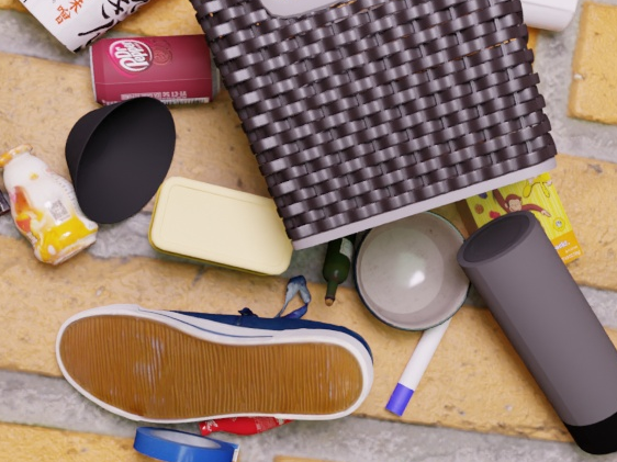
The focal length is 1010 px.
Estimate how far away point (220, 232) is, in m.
0.886
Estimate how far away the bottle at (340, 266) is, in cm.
95.0
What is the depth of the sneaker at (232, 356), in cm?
93.7
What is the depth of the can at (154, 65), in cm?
93.4
